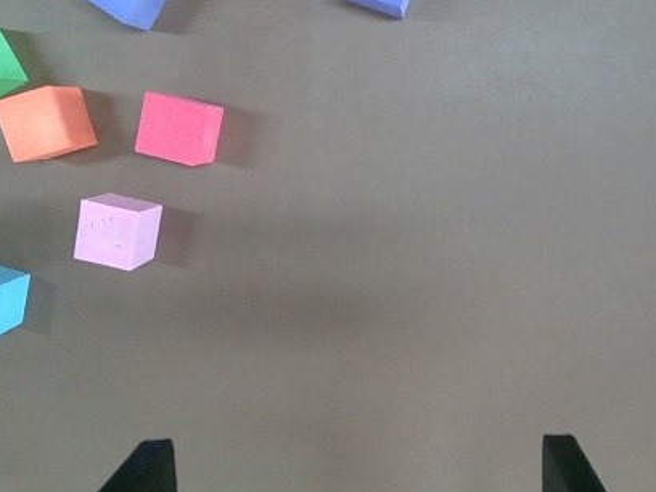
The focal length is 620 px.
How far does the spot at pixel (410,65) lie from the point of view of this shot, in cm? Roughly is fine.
That's 63 cm.
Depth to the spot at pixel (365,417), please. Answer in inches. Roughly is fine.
Maybe 28 in.
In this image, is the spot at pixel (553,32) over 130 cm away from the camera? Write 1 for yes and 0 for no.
0
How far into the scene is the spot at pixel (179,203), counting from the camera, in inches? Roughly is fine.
Somewhere near 28 in.
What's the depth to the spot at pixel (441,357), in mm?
688 mm or so.
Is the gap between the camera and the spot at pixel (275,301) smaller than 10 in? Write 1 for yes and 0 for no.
0
